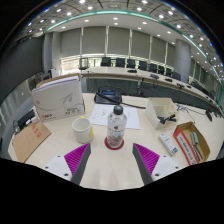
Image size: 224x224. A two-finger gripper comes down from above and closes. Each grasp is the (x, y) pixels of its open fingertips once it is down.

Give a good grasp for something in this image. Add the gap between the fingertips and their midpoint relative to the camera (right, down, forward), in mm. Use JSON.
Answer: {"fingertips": [[106, 115], [126, 111]], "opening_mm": 75, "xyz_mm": [16, 7, 290]}

